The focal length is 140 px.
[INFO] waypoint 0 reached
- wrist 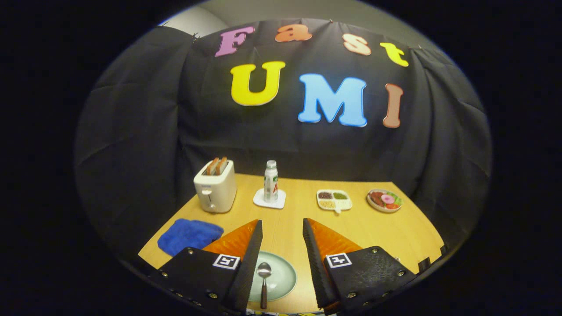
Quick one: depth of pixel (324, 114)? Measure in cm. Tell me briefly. The depth at pixel (324, 114) is 59.7 centimetres.
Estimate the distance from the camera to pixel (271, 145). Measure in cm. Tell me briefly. The range from the camera to pixel (271, 145) is 67.5 centimetres.
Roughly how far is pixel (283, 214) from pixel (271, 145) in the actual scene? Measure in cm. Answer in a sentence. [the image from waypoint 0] A straight line from pixel (283, 214) to pixel (271, 145) would be 36.4 centimetres long.
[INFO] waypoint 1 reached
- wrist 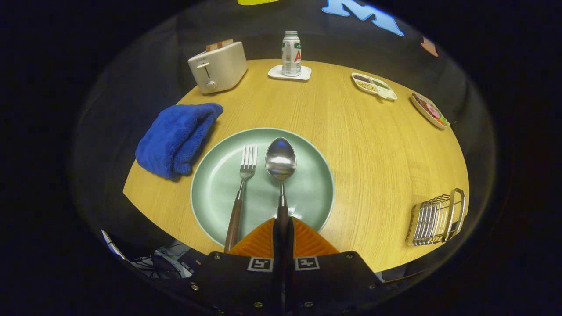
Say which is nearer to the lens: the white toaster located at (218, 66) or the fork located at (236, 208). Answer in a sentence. The white toaster located at (218, 66) and the fork located at (236, 208) differ in depth, and the closer of them is the fork.
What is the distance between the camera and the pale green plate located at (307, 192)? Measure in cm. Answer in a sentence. The camera is separated from the pale green plate located at (307, 192) by 19.7 centimetres.
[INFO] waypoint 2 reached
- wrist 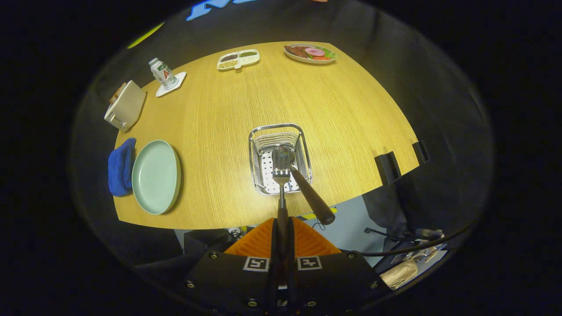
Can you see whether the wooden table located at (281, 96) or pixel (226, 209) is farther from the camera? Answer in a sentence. Of the wooden table located at (281, 96) and pixel (226, 209), the one with the larger depth is the wooden table located at (281, 96).
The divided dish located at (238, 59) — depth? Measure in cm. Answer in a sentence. The depth of the divided dish located at (238, 59) is 36.3 centimetres.
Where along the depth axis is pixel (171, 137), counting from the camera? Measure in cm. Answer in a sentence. In this image, the depth of pixel (171, 137) is roughly 28.8 centimetres.
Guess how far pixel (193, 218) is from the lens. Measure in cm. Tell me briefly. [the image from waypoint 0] The distance from the camera to pixel (193, 218) is 38.2 centimetres.
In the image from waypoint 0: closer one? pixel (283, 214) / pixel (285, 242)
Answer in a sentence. Comparing pixel (283, 214) with pixel (285, 242), the nearer to the camera is pixel (285, 242).
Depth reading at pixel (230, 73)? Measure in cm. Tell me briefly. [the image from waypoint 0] In camera coordinates, pixel (230, 73) has a depth of 53.5 centimetres.
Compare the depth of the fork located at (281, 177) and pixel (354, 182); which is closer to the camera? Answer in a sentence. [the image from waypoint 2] In the comparison between the fork located at (281, 177) and pixel (354, 182), the closer to the camera is the fork located at (281, 177).
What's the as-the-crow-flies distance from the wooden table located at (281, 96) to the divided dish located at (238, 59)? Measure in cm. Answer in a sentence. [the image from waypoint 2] The vector from the wooden table located at (281, 96) to the divided dish located at (238, 59) has a length of 29.7 centimetres.
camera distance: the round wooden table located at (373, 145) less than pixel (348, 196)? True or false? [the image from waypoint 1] False.
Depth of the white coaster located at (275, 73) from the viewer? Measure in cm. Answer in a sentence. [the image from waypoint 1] The white coaster located at (275, 73) sits 37.5 centimetres from the camera.
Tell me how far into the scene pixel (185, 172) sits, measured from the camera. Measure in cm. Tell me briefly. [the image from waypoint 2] In camera coordinates, pixel (185, 172) has a depth of 26.4 centimetres.
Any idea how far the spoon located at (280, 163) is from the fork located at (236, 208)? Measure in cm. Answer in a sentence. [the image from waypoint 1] The Euclidean distance from the spoon located at (280, 163) to the fork located at (236, 208) measures 8.8 centimetres.
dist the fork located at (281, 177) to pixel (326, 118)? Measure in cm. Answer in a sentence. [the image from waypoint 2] The 3D distance between the fork located at (281, 177) and pixel (326, 118) comes to 21.4 centimetres.
